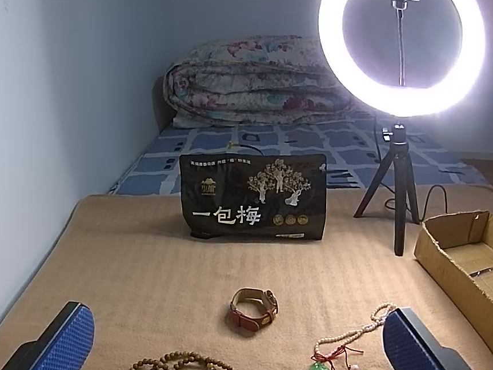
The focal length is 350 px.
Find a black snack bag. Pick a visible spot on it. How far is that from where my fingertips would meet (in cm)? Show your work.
Where the fingertips would meet: at (233, 299), depth ≈ 13.1 cm
Black snack bag: at (228, 194), depth ≈ 56.5 cm
Ahead = object depth - fingertip depth = 56.5 - 13.1 = 43.4 cm
Right of the fingertips ≈ -0.9 cm
Down from the fingertips ≈ -5.6 cm
Straight-line distance = √(ahead² + right² + down²) = √(43.4² + (-0.9)² + (-5.6)²) = 43.8 cm
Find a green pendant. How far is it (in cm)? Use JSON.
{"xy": [317, 369], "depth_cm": 34.4}
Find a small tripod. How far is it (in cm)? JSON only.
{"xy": [397, 139], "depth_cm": 50.8}
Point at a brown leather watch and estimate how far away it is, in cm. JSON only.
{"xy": [267, 299], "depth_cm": 43.1}
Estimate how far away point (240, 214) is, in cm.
56.9
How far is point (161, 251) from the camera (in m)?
0.56
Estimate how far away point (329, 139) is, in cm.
109.7
